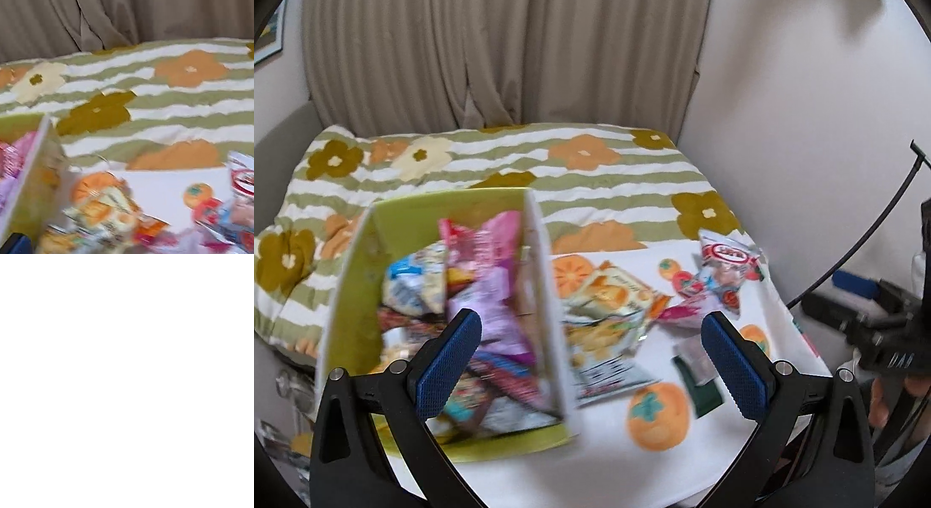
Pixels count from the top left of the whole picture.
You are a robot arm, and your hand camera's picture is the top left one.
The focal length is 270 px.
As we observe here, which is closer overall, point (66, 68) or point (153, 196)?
point (153, 196)

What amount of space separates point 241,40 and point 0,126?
1.132 metres

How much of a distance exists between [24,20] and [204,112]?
3.870 feet

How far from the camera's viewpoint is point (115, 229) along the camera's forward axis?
30.7 cm

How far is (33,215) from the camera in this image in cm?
32.1

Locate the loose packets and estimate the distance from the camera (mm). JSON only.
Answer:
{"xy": [98, 225], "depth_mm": 315}

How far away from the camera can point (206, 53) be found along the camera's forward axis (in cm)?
106.8

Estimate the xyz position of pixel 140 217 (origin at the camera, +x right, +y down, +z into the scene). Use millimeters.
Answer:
(17, 113, 318)

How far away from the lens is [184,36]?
1.300 m

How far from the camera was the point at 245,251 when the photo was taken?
0.930 feet

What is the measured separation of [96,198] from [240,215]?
19.2cm

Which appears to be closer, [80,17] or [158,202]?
[158,202]

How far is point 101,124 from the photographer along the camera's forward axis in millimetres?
851

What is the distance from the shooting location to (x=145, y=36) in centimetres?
136.5

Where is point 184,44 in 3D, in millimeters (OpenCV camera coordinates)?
(256, -382, 1150)

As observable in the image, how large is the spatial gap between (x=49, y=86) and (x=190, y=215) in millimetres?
941

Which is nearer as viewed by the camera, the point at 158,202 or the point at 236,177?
the point at 236,177

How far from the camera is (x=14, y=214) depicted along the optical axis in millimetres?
278
